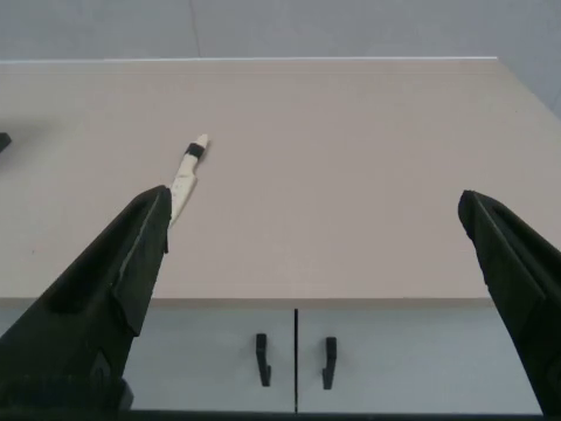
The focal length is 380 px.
Operator: How far off is the knife near (186, 176) from whoever took this picture?
Robot: Maybe 48.9 centimeters.
Operator: Next: the surface at (33, 285) or the surface at (9, 191), which is closer to the camera?
Robot: The surface at (33, 285) is closest.
Operator: The surface at (33, 285) to the knife near (186, 176), how far?
Robot: I'd say 20.4 centimeters.
Operator: I'd like the distance from the camera to the surface at (219, 91).
Robot: That's 67.8 centimeters.
Operator: distance from camera to the surface at (300, 377)?
Robot: Somewhere near 51.1 centimeters.
